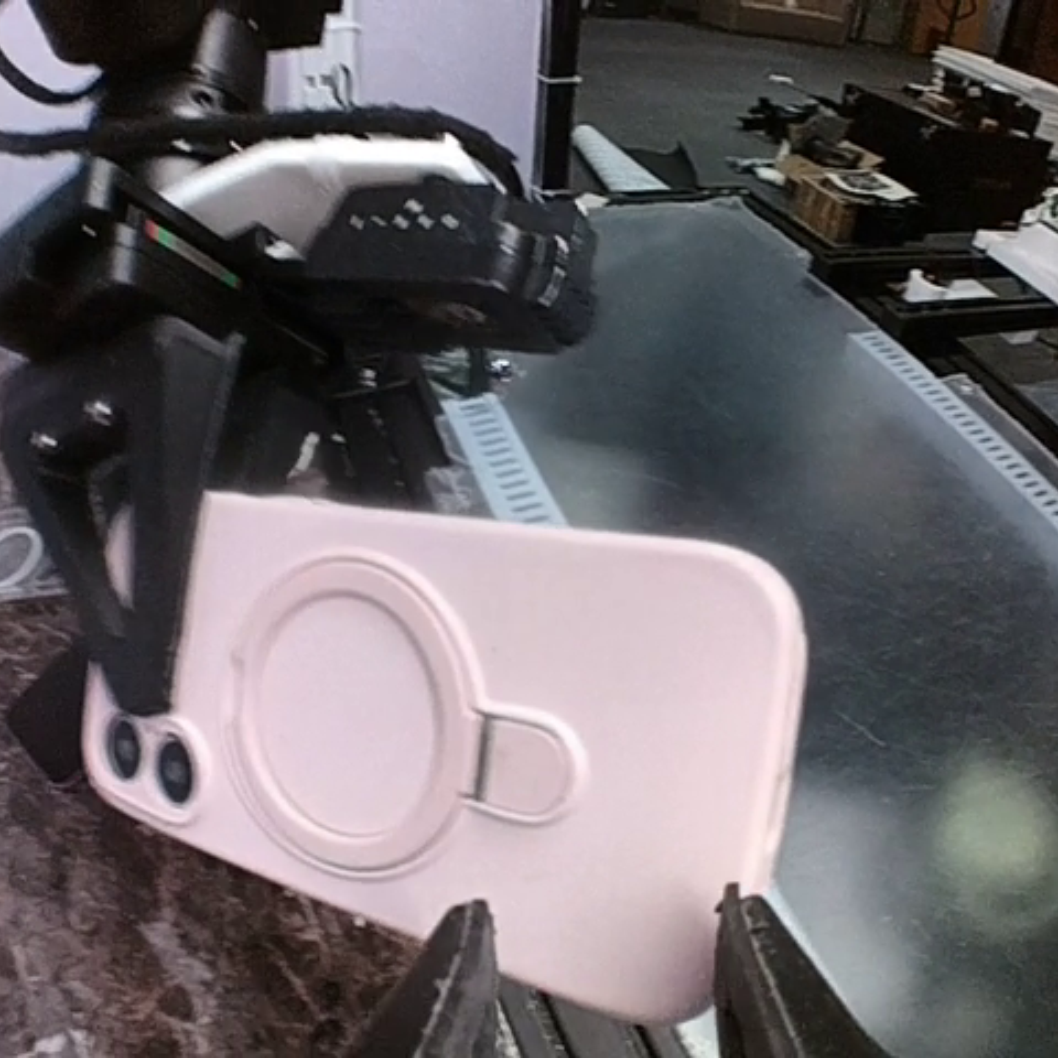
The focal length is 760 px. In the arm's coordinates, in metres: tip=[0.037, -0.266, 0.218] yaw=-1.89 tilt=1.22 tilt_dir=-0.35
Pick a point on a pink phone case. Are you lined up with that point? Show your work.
Pink phone case: pixel (435, 715)
Spot straight below the gripper: (604, 946)
Error right in the image: about -0.027 m
Error up in the image: about 0.034 m
Image right, in the arm's axes = (cos(yaw), sin(yaw)) = (cos(-1.89), sin(-1.89)) = (-0.314, -0.949)
Image up, in the arm's axes = (-sin(yaw), cos(yaw)) = (0.949, -0.314)
Move = error right * image right + error up * image up = -0.027 * (-0.314, -0.949) + 0.034 * (0.949, -0.314) = (0.041, 0.015) m
Target = tip + move = (0.037, -0.266) + (0.041, 0.015) = (0.078, -0.251) m
Length of the move = sqrt(0.041^2 + 0.015^2) = 0.044 m
Lined up (within 0.02 m)? 0.044 >= 0.02, so no
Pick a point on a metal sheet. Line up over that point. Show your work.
Metal sheet: pixel (1037, 860)
Spot straight below the gripper: (604, 946)
Error right in the image: about 0.232 m
Error up in the image: about 0.077 m
Image right, in the arm's axes = (cos(yaw), sin(yaw)) = (cos(-1.89), sin(-1.89)) = (-0.314, -0.949)
Image up, in the arm's axes = (-sin(yaw), cos(yaw)) = (0.949, -0.314)
Move = error right * image right + error up * image up = 0.232 * (-0.314, -0.949) + 0.077 * (0.949, -0.314) = (0.000, -0.244) m
Target = tip + move = (0.037, -0.266) + (0.000, -0.244) = (0.037, -0.510) m
Length of the move = sqrt(0.000^2 + (-0.244)^2) = 0.244 m
Lined up before the move (within 0.02 m)? 0.244 >= 0.02, so no
